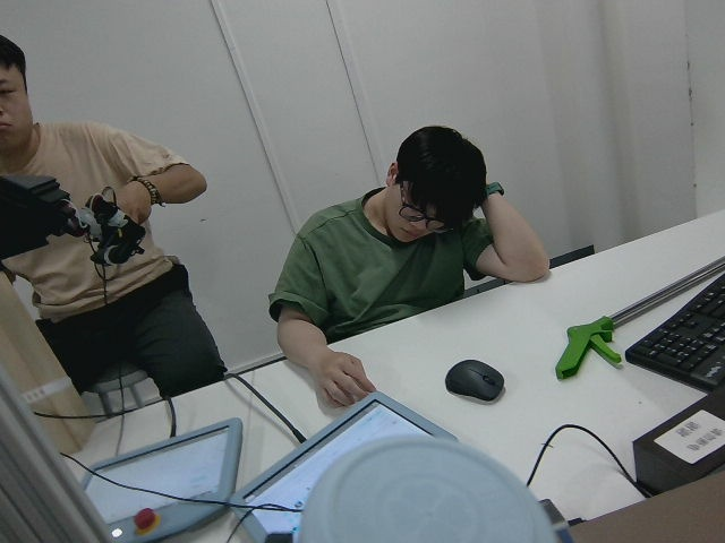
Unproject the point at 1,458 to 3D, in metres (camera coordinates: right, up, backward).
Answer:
(-0.250, -0.131, -0.360)

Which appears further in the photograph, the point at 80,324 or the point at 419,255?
the point at 80,324

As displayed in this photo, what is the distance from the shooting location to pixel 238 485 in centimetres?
84.6

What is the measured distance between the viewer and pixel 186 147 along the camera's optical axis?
2133mm

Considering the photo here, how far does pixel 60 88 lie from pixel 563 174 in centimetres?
214.5

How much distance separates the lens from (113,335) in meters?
1.41

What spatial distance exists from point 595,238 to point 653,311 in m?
1.41

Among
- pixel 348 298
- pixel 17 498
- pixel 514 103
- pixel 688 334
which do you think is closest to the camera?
pixel 17 498

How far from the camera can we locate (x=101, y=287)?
142.6 centimetres

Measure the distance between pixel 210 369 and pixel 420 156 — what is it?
723mm

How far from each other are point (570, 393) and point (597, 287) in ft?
1.08

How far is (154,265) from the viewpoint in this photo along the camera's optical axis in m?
1.53

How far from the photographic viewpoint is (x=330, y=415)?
0.94m

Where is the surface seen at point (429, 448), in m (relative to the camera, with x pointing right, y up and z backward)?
(0.031, -0.083, -0.243)

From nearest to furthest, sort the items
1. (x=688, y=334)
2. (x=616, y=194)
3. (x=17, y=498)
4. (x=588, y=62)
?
(x=17, y=498) < (x=688, y=334) < (x=588, y=62) < (x=616, y=194)

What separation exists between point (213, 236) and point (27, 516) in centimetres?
195.9

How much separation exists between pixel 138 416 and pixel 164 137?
1336mm

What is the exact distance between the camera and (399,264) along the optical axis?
48.83 inches

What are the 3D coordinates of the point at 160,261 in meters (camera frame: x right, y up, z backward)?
(-0.602, 0.024, -1.549)

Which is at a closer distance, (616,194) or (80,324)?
(80,324)

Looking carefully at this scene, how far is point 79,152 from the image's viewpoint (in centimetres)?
143.1

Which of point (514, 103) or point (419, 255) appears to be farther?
point (514, 103)

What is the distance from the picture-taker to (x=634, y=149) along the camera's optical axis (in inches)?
78.89
